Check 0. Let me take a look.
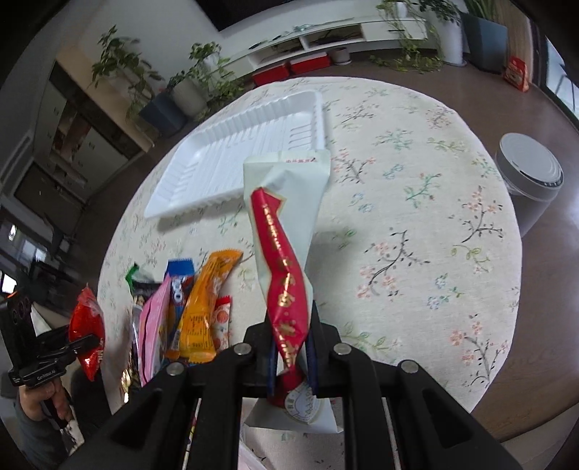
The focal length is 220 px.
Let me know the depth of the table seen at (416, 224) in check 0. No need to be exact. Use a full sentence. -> The distance between the lens and the table seen at (416, 224) in check 0 is 6 inches.
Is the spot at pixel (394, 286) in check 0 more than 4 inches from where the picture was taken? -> yep
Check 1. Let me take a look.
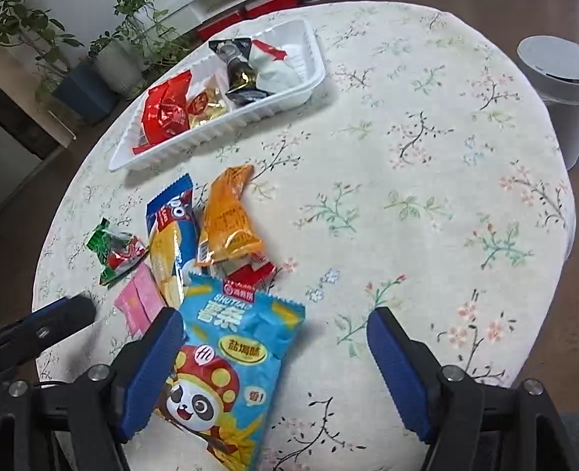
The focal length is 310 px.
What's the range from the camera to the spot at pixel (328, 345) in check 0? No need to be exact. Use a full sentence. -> The distance between the lens and the spot at pixel (328, 345) in check 0 is 3 inches.
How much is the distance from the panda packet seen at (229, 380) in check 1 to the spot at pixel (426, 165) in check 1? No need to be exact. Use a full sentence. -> Going straight from the panda packet seen at (229, 380) in check 1 to the spot at pixel (426, 165) in check 1 covers 7 inches.
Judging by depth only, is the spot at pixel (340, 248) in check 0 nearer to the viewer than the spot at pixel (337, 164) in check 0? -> yep
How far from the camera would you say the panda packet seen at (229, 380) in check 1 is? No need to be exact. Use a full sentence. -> The panda packet seen at (229, 380) in check 1 sits 6 inches from the camera.
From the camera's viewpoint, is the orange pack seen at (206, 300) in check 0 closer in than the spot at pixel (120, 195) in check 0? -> yep
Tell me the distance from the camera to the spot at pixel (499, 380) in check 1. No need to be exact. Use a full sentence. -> From the look of it, the spot at pixel (499, 380) in check 1 is 4 inches from the camera.
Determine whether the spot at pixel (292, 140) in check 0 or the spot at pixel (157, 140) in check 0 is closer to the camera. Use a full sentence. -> Of the two, the spot at pixel (292, 140) in check 0 and the spot at pixel (157, 140) in check 0, the one nearest the camera is the spot at pixel (292, 140) in check 0.
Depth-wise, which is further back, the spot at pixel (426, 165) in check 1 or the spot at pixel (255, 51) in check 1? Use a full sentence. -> Of the pair the spot at pixel (426, 165) in check 1 and the spot at pixel (255, 51) in check 1, the one farther out is the spot at pixel (255, 51) in check 1.
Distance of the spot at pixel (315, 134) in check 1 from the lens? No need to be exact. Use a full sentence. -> The camera depth at the spot at pixel (315, 134) in check 1 is 10 inches.
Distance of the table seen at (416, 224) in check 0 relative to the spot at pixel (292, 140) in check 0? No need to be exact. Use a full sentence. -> Taking depth into account, the spot at pixel (292, 140) in check 0 and the table seen at (416, 224) in check 0 are 8 inches apart.
